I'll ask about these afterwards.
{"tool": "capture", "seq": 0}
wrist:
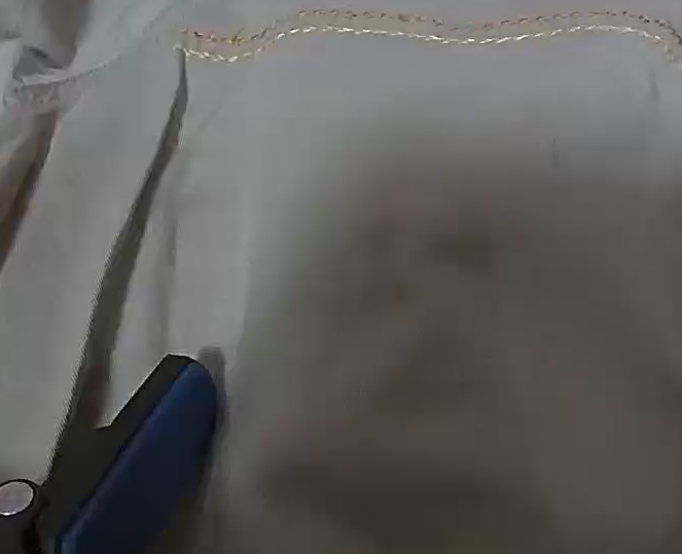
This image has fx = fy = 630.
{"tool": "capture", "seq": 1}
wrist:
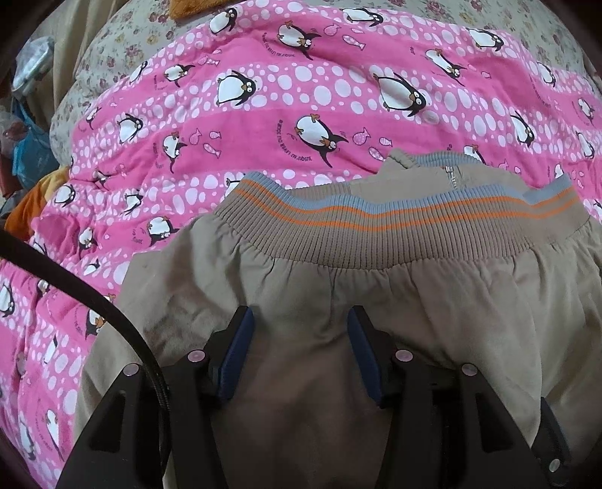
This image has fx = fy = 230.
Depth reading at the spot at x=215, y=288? 4.5 inches
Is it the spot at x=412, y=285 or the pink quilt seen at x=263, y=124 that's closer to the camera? The spot at x=412, y=285
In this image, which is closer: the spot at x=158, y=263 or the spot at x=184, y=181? The spot at x=158, y=263
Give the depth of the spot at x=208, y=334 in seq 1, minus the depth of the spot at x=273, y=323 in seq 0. -0.8 inches
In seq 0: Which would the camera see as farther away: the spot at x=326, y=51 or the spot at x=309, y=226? The spot at x=326, y=51
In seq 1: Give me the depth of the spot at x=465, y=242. 3.9 inches
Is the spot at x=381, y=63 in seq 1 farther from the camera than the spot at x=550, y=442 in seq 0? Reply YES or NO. YES
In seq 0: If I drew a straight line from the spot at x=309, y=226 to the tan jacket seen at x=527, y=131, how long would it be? 1.9 inches
